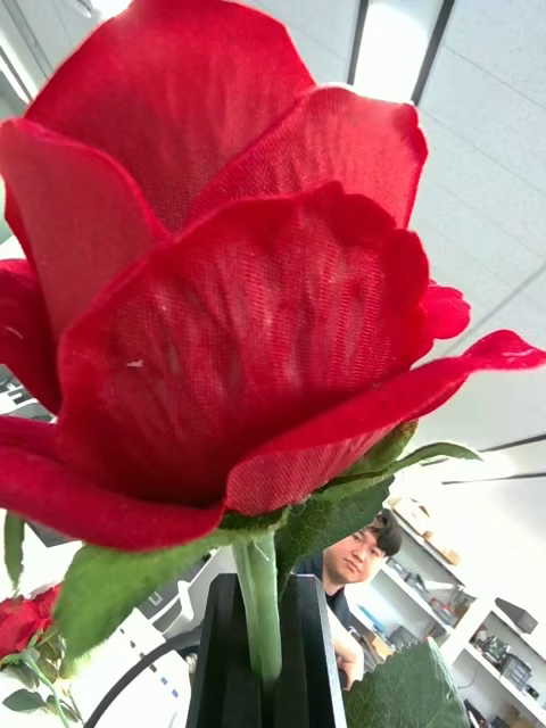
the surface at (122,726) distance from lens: 0.66 metres
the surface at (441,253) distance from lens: 2.71 metres
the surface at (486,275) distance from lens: 2.59 metres
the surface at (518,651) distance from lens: 4.84 metres
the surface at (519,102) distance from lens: 1.68 metres
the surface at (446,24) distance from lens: 1.65 metres
